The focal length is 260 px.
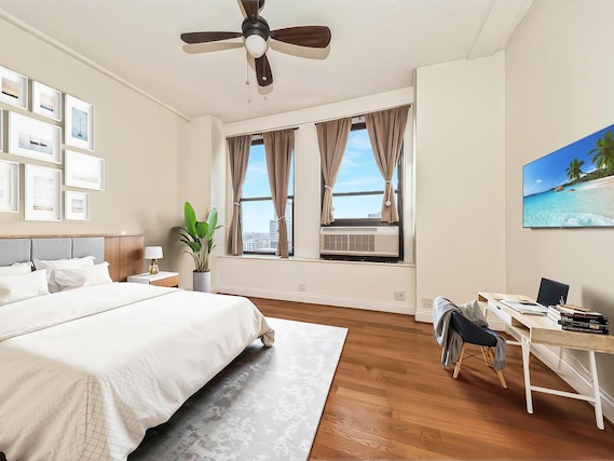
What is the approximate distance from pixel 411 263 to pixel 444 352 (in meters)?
1.65

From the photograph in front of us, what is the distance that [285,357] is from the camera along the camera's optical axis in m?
2.36

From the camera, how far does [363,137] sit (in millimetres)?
4154

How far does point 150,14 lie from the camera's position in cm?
234

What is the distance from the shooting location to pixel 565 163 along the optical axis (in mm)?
1995

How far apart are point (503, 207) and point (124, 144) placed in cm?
476

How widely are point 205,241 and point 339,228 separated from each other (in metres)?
2.29

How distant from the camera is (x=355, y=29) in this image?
104 inches

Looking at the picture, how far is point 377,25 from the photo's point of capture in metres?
2.60

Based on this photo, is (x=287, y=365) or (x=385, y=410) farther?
(x=287, y=365)

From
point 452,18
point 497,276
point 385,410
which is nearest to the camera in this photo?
point 385,410

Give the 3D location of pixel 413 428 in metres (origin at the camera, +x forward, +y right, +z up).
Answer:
(1.58, 0.62, -1.17)

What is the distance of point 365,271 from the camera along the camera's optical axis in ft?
12.6

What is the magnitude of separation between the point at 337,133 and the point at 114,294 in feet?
11.6

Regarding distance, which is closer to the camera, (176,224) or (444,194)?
(444,194)

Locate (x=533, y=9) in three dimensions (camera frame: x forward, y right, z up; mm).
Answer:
(2431, 1983, 1949)

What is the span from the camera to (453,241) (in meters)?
3.22

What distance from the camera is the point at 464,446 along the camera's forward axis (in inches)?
57.2

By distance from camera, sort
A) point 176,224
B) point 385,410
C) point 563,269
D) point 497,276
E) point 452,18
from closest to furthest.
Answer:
point 385,410 < point 563,269 < point 452,18 < point 497,276 < point 176,224

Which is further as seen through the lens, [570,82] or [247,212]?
[247,212]

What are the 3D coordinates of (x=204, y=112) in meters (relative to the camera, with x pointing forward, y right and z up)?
(4.37, -1.77, 2.01)

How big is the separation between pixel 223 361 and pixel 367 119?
11.9 feet

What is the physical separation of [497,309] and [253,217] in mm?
3767
